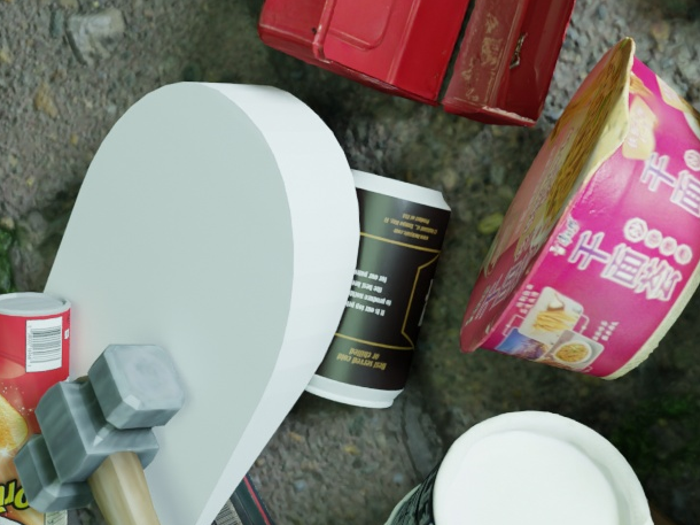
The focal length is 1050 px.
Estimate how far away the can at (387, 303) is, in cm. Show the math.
Edges: (404, 181), (356, 406)
True size ≈ 13.5 cm
Size in the image = sqrt((404 - 356)^2 + (406 - 181)^2) = 230 px
Depth = focal length * true size / size in the image = 1050 * 13.5 / 230 = 61.6 cm
